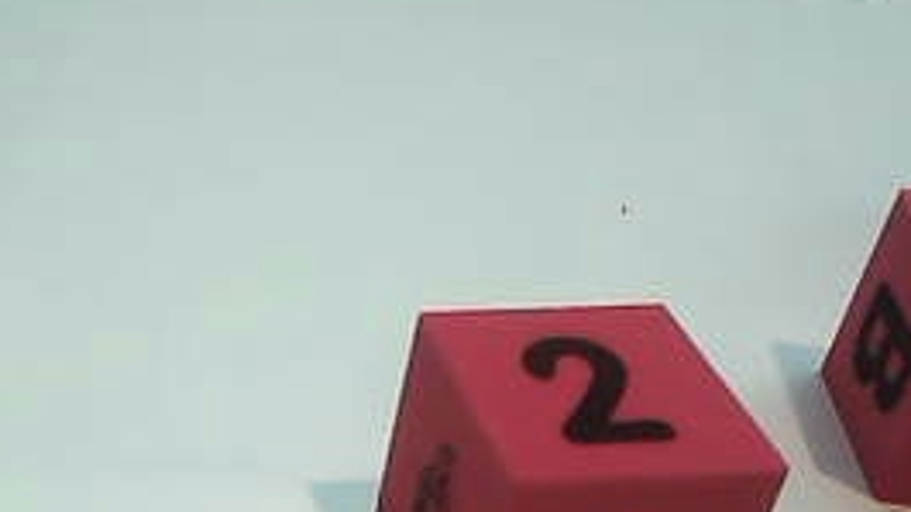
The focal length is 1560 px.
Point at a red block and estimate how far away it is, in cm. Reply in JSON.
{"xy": [582, 486], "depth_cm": 25.4}
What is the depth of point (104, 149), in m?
0.427
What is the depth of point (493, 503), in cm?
25.9
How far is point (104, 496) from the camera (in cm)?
31.4
